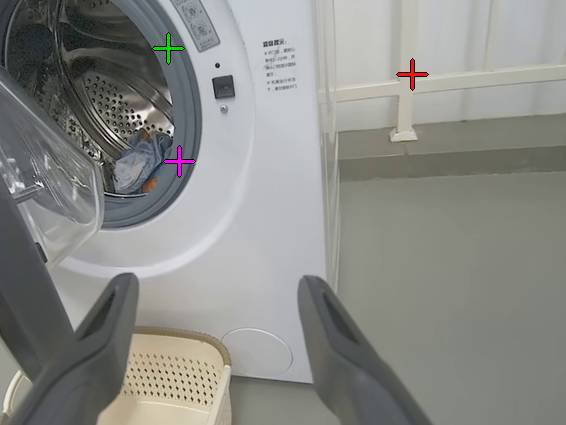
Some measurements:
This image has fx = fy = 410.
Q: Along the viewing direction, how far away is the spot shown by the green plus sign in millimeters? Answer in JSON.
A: {"result_mm": 393}
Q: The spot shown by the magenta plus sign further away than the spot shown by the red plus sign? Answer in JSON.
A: {"result": false}
